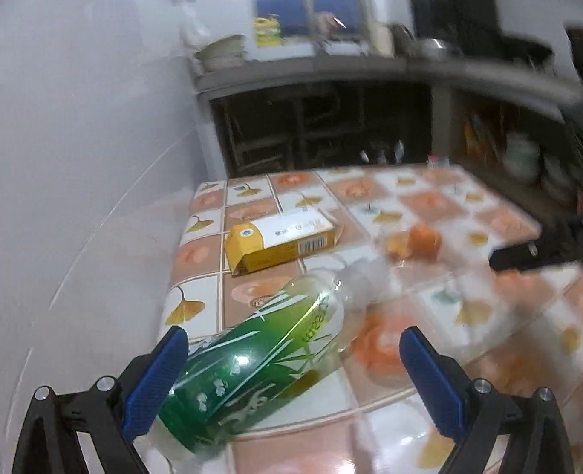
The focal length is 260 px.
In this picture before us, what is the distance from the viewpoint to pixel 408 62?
89.9cm

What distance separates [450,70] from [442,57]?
67 mm

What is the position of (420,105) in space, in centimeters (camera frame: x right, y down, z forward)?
(68.1, -71.0, 115.0)

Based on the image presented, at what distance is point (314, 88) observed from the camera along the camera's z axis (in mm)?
1033

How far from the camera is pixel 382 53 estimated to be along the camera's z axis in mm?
1215

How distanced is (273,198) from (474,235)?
34.2 centimetres

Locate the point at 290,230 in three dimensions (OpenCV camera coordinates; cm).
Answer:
(-0.2, -0.8, 31.9)

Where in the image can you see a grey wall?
(56, 185)

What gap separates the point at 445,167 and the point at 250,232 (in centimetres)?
47.1

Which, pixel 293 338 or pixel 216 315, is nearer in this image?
pixel 293 338

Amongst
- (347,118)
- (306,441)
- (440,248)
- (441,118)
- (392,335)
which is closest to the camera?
(306,441)

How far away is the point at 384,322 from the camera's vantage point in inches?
8.86

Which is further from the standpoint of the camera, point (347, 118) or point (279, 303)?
point (347, 118)

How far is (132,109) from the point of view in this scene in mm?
316

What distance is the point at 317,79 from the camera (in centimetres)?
93.5

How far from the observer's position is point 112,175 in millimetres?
252

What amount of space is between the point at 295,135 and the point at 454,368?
1428mm

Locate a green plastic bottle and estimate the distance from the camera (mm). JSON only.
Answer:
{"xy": [265, 355], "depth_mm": 147}

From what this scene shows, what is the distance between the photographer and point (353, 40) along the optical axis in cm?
129.9
